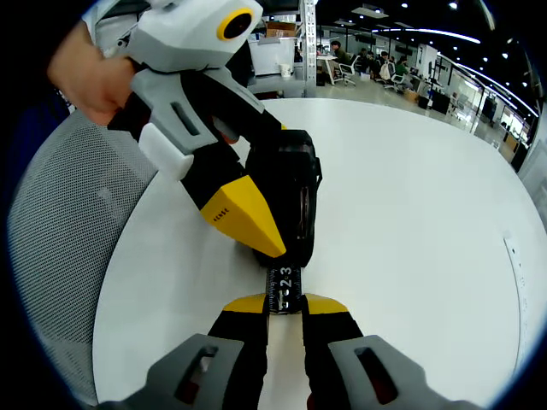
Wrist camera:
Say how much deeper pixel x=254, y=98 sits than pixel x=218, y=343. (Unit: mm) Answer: 85 millimeters
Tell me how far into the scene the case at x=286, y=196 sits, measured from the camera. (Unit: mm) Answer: 102 millimeters
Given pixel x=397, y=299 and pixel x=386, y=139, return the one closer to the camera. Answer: pixel x=397, y=299
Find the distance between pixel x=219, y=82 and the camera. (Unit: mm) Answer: 108 millimeters
